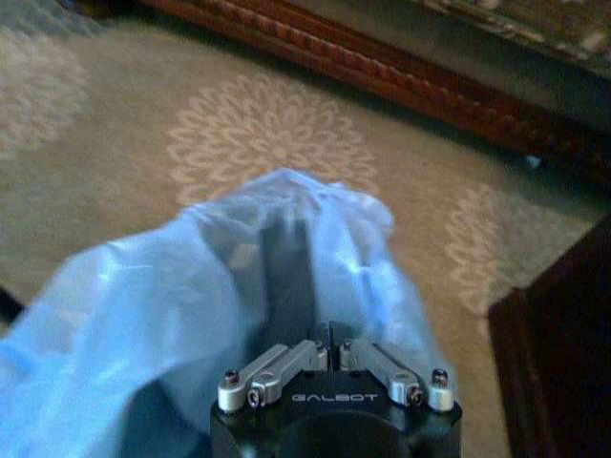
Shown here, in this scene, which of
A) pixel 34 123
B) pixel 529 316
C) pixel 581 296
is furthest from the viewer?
pixel 34 123

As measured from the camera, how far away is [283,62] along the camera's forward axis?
84.3cm

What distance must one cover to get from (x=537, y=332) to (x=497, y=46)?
0.43 meters

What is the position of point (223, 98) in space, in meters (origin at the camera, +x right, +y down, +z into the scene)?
(-0.197, -0.237, 0.718)

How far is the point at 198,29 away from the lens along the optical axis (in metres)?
0.82

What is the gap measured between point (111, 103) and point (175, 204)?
249 mm

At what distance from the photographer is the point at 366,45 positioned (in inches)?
26.37

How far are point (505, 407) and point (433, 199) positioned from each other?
34.9 centimetres

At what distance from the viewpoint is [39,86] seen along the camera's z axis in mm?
608

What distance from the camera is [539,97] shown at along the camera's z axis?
682 mm

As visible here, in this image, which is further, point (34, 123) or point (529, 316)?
point (34, 123)

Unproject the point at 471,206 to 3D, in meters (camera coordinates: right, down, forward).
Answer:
(0.386, -0.051, 0.734)

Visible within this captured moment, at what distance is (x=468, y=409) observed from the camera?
1.599 feet

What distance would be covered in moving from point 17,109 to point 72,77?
0.11 metres

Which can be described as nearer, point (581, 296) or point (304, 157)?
point (581, 296)

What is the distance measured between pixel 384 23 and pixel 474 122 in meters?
0.28

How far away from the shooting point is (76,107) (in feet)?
1.98

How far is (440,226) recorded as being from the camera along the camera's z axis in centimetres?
67.5

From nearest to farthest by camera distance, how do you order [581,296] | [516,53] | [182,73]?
[581,296] < [516,53] < [182,73]

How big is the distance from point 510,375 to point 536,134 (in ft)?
1.50

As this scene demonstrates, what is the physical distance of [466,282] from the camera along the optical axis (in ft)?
2.02

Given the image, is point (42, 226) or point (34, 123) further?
point (34, 123)

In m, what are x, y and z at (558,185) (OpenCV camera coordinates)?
(0.704, -0.105, 0.869)
